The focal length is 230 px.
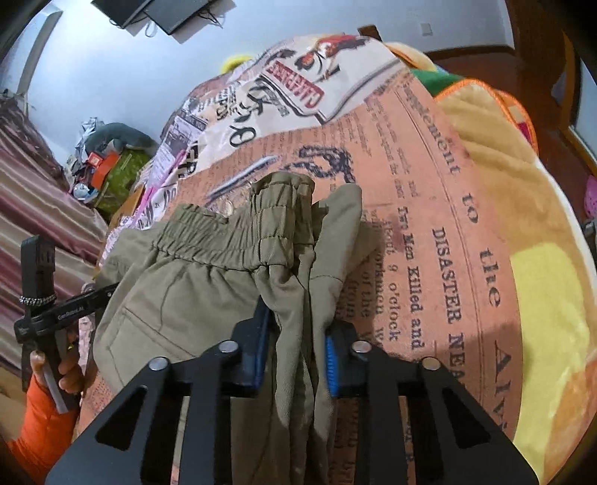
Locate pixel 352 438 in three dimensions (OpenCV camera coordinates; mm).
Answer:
(32, 100, 88)

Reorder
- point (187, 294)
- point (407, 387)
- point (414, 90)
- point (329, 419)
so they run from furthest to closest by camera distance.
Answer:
point (414, 90), point (187, 294), point (329, 419), point (407, 387)

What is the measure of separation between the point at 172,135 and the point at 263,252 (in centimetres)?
70.4

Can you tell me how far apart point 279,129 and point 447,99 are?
217 millimetres

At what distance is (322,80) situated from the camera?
0.291 metres

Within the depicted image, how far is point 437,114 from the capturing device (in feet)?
0.519

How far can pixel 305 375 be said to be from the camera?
0.093 m

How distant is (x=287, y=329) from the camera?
0.098 m

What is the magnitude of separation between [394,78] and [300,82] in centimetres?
19.9

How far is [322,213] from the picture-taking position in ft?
0.459

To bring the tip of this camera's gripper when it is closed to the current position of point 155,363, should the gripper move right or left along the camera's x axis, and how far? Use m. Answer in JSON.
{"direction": "left", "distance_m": 0.049}

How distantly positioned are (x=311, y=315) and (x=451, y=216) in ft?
0.378

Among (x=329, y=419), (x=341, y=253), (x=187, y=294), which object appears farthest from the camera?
(x=187, y=294)

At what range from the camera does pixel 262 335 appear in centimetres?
8.7

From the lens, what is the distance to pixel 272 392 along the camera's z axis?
0.288 ft

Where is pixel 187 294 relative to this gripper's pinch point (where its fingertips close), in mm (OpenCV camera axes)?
(-77, -3, 25)

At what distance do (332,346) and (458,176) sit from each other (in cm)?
15.2

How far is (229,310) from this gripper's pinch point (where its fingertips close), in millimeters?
44

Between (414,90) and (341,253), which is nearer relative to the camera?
(341,253)

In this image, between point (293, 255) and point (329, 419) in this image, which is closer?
point (329, 419)

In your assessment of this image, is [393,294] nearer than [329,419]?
No

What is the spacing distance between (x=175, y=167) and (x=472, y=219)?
450mm

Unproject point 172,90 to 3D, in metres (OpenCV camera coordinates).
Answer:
(-0.792, -1.052, 1.116)

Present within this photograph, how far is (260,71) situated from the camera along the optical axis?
428 millimetres

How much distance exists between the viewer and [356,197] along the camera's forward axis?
132 mm

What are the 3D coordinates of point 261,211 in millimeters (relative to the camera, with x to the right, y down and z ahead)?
(-19, -23, 141)

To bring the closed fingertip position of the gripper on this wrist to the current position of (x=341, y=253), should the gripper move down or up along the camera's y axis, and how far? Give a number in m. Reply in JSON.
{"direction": "up", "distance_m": 0.034}
